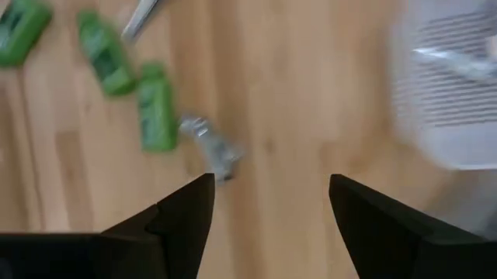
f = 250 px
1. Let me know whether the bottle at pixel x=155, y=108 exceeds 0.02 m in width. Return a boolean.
true
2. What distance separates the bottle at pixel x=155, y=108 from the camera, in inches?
10.8 in
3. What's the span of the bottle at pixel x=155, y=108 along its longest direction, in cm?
10.3 cm
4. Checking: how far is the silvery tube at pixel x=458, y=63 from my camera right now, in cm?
24.0 cm
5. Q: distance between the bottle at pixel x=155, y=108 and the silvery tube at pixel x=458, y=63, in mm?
308 mm
